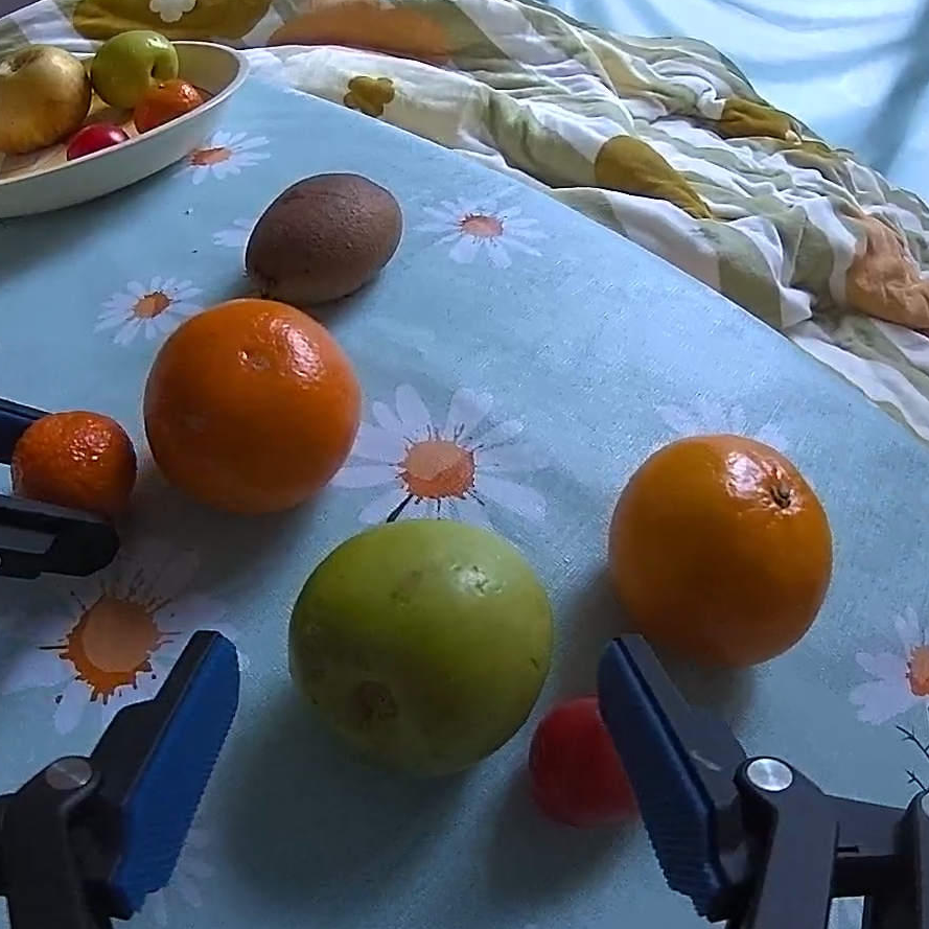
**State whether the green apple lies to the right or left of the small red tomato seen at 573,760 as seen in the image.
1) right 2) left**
2

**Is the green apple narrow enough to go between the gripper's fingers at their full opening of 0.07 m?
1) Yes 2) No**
1

